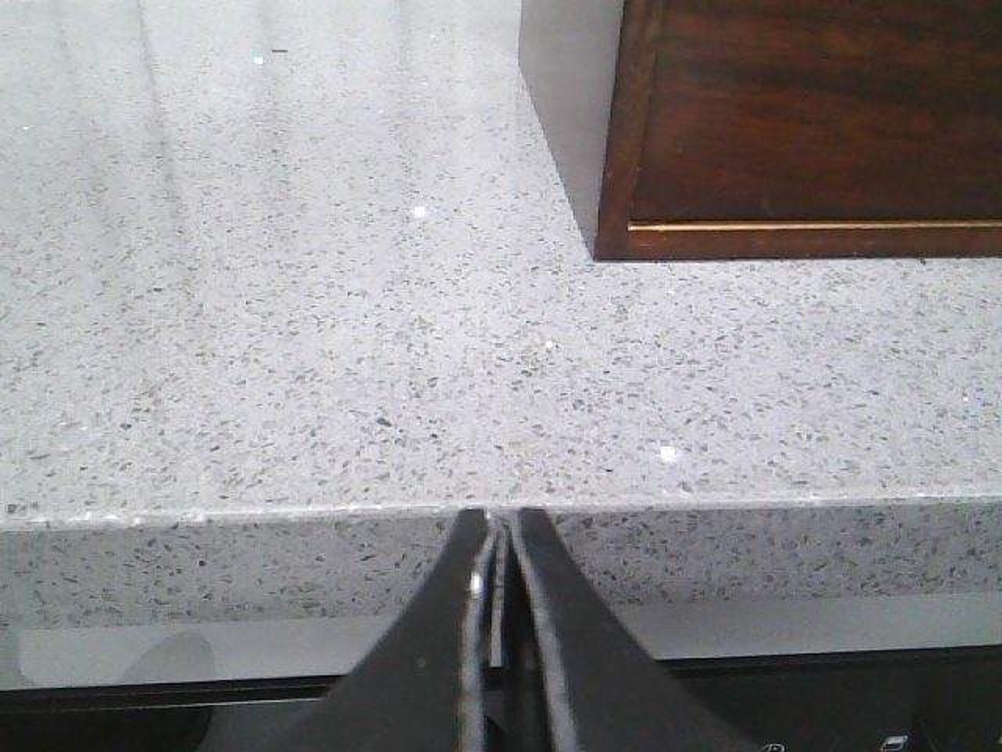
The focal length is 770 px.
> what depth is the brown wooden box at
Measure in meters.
0.263 m
